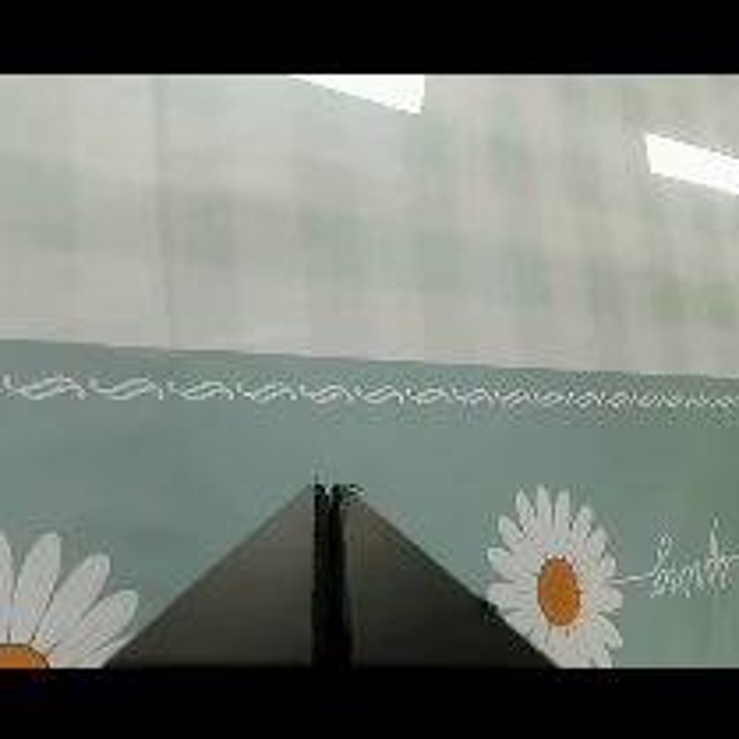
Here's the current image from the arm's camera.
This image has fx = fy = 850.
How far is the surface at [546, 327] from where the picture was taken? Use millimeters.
~544 millimeters
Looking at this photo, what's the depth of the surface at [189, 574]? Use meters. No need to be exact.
~0.35 meters
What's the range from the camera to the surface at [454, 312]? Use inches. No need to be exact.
~19 inches
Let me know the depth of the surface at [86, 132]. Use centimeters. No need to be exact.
~37 centimeters
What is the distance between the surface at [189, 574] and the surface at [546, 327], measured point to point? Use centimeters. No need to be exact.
~29 centimeters
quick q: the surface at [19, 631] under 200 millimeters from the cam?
no
